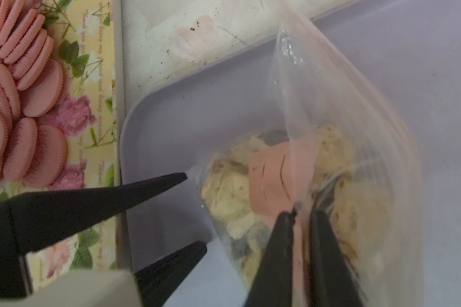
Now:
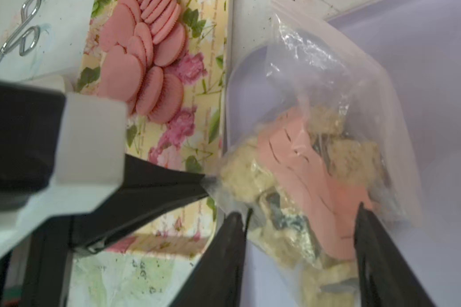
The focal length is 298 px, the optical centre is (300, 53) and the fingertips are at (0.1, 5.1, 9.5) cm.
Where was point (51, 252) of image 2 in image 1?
out of view
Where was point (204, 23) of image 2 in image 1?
[86, 59]
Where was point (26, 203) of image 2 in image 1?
out of view
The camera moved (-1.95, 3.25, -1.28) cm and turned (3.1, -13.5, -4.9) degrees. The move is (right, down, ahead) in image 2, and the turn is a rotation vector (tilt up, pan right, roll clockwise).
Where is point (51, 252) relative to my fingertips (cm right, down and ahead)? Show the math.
In image 1: out of view, so can't triangulate
Depth ≈ 13.9 cm
Right of the camera ≈ -11.7 cm
Down from the camera ≈ 8.7 cm
Offset = (right, down, depth) - fingertips = (-11.7, 8.7, 13.9) - (0.1, 5.1, 9.5) = (-11.8, 3.6, 4.4) cm
Would closing now pinch that exact spot? no
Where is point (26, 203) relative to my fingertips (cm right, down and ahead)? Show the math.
In image 1: out of view, so can't triangulate
Depth ≈ 9.6 cm
Right of the camera ≈ -8.9 cm
Down from the camera ≈ 4.5 cm
Offset = (right, down, depth) - fingertips = (-8.9, 4.5, 9.6) - (0.1, 5.1, 9.5) = (-9.0, -0.6, 0.1) cm
Would closing now pinch that exact spot? no
